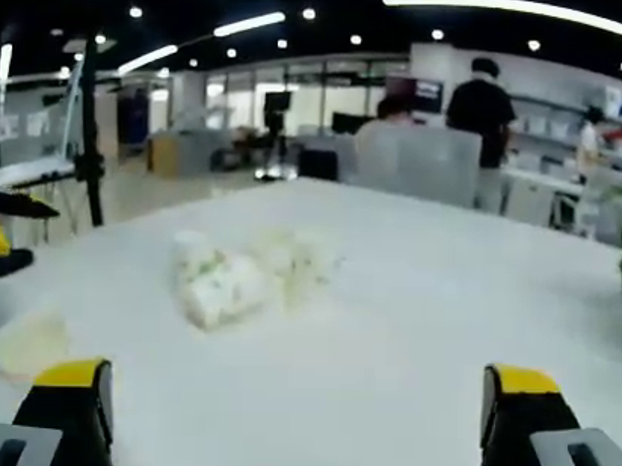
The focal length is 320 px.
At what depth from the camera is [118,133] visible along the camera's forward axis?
16.534 ft

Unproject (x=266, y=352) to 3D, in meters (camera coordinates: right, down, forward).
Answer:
(-0.046, 0.125, 0.318)

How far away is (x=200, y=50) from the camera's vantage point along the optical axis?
5.118 metres

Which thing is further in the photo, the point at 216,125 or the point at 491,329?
the point at 216,125

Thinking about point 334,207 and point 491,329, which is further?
point 334,207

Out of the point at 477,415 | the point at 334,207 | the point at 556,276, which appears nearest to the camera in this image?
the point at 477,415

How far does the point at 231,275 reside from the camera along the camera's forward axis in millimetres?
353

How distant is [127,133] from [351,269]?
608.0 cm

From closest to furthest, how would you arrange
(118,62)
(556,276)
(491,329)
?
(491,329) → (556,276) → (118,62)

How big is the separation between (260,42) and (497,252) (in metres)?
5.917

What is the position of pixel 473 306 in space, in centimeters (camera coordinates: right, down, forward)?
(23.6, 10.7, 41.3)

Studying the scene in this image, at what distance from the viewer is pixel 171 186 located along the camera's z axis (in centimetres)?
457.3

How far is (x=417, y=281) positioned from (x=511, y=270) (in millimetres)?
221

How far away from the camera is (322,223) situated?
2.428ft

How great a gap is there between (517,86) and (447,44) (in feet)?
4.184

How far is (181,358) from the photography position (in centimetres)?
29.2

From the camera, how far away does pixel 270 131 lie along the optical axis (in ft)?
16.520

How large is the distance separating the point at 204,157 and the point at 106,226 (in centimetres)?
506.8

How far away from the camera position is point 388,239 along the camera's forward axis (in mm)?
664

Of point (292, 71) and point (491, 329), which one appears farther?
point (292, 71)

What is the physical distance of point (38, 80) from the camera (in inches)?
152.48

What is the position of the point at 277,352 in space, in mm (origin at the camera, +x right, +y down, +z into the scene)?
(-34, 125, 319)

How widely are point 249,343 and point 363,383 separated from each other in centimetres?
12.8
